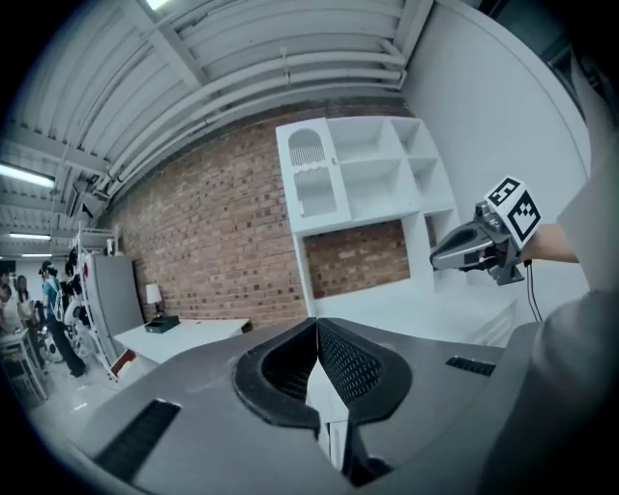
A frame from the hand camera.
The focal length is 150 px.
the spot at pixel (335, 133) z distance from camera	0.842 m.
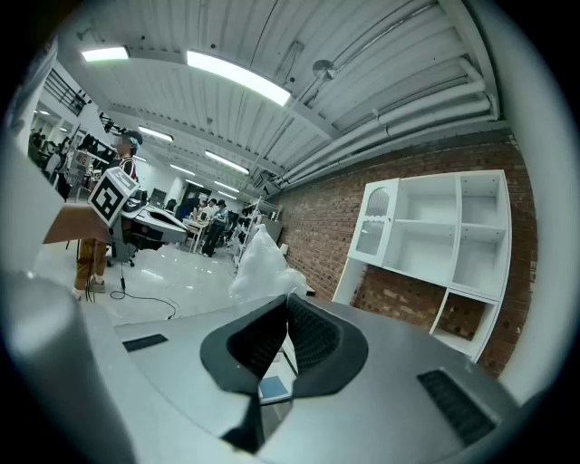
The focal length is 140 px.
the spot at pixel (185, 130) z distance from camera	2.338 m.
